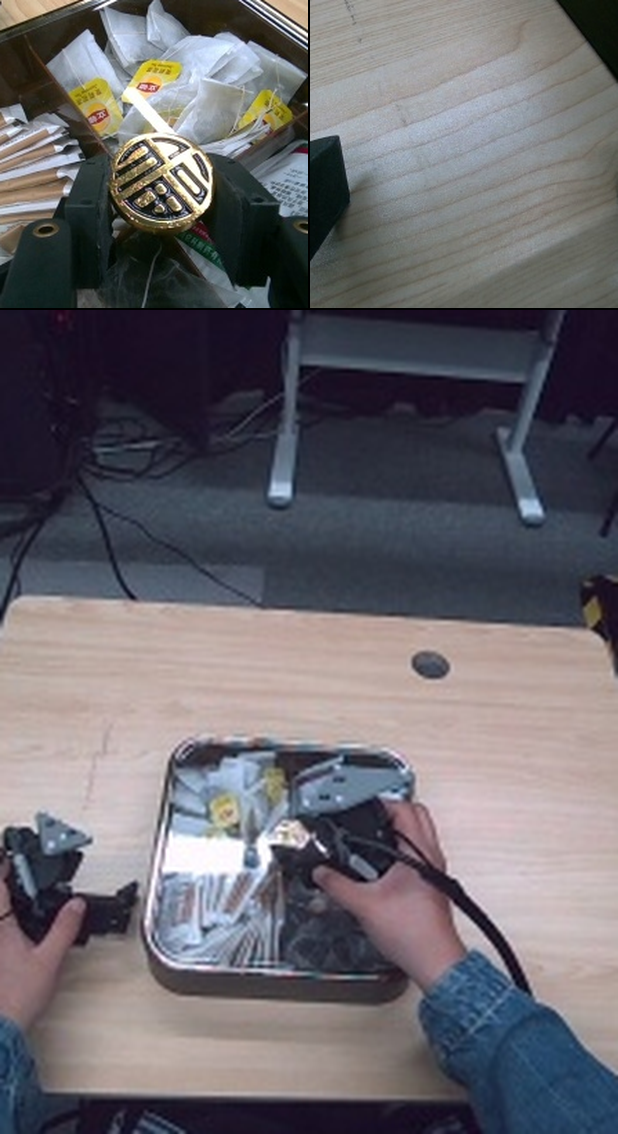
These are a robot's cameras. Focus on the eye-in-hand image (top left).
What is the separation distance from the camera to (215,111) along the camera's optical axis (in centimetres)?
15.8

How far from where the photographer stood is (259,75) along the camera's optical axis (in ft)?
0.588

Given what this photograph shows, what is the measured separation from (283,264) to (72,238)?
47 mm

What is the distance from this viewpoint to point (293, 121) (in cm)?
15.0

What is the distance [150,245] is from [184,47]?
118 millimetres

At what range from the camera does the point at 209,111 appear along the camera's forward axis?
15.7 centimetres

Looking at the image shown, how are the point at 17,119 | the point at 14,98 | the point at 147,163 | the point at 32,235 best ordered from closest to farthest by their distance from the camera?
the point at 32,235
the point at 147,163
the point at 17,119
the point at 14,98

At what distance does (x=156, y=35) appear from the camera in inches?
7.41

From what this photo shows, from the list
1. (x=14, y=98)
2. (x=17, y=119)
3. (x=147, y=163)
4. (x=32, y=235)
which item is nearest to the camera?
(x=32, y=235)

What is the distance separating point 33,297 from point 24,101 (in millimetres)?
163

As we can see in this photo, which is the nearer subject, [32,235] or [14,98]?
[32,235]

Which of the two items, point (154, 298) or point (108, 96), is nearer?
point (154, 298)

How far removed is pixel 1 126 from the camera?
151mm

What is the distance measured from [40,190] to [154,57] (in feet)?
0.346

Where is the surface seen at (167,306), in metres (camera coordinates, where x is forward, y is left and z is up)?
(0.100, -0.004, -0.051)

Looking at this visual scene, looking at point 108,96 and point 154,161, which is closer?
point 154,161

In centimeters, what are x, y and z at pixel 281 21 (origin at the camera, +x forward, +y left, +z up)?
(17.4, -7.1, 7.5)

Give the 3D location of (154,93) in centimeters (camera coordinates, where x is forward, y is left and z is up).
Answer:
(14.5, 0.0, 2.9)

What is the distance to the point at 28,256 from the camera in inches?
2.24

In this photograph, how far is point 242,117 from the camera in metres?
0.165

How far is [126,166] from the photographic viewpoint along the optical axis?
0.290 ft

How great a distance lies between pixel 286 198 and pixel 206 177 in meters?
0.076
